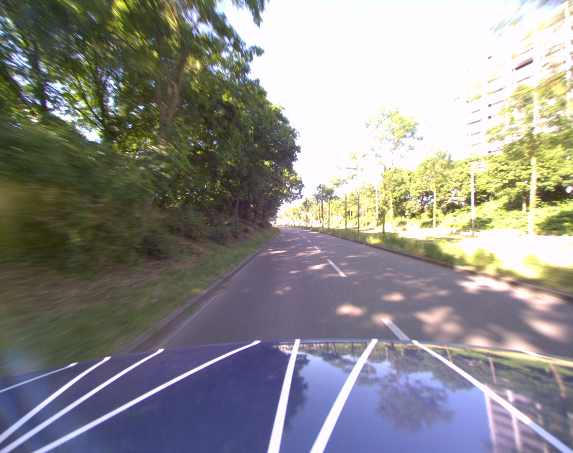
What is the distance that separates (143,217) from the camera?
5204mm

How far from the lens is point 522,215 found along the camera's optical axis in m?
24.8

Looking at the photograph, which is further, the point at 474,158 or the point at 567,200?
the point at 474,158

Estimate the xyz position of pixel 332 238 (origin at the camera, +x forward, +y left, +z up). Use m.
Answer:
(22.82, -4.78, -1.26)

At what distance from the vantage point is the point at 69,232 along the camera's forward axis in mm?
4173

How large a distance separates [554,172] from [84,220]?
35.7 meters

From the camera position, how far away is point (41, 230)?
13.5 feet

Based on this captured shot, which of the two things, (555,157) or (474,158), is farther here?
(474,158)

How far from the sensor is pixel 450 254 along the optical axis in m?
7.84

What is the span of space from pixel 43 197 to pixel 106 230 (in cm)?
101

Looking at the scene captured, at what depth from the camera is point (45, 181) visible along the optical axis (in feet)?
13.1

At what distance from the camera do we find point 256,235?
2252cm

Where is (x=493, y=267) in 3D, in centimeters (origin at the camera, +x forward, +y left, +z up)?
(597, -573, -112)

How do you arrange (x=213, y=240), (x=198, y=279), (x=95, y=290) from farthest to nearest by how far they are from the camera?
(x=213, y=240) → (x=198, y=279) → (x=95, y=290)

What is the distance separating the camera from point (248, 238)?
57.9 feet

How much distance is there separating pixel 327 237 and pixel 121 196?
2167cm

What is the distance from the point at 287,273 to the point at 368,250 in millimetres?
6848

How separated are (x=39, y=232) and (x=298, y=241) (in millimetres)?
16671

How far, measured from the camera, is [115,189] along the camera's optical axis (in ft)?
15.2

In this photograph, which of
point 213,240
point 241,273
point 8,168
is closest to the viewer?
point 8,168

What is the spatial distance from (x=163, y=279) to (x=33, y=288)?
2216mm

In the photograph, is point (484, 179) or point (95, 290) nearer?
point (95, 290)

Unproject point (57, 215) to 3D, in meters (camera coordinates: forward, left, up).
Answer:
(4.36, 4.13, 0.20)
